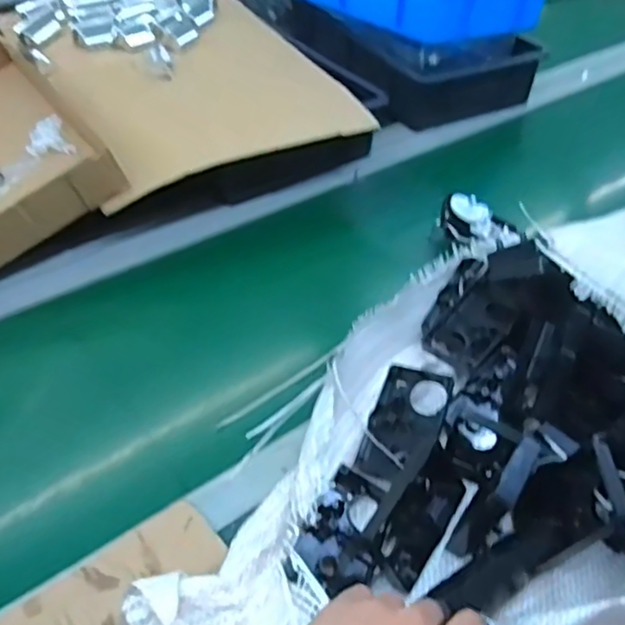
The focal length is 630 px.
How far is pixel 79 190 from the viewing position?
0.69 m

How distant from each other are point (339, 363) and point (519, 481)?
18.4cm

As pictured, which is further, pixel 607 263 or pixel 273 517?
pixel 607 263

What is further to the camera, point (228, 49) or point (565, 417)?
point (228, 49)

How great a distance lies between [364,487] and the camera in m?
0.51

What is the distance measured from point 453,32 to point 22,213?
1.963ft

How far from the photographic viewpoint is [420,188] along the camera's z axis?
3.222 feet

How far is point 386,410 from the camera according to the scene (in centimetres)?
53.4

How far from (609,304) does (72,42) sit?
80.2 cm

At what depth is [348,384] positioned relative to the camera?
564 millimetres

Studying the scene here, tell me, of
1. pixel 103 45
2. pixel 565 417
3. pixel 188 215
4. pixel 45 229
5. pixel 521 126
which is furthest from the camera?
pixel 521 126

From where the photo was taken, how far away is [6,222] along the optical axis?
664 millimetres

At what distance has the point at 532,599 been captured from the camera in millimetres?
449

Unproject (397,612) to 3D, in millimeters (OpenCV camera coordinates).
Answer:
(47, 166, 340)

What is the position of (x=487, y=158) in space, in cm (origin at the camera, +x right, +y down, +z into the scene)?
(30.7, -26.8, 109.0)

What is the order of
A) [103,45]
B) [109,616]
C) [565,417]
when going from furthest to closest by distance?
[103,45]
[565,417]
[109,616]

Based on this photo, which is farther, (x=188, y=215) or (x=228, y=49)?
(x=228, y=49)

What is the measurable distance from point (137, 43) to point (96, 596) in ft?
2.42

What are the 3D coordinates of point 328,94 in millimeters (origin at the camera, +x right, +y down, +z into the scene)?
(23, -285, 842)

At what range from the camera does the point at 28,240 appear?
689 millimetres

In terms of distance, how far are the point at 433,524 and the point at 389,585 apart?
0.06 m

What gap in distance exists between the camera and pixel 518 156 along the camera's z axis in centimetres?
113.4

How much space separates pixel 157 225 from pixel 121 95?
0.17 meters
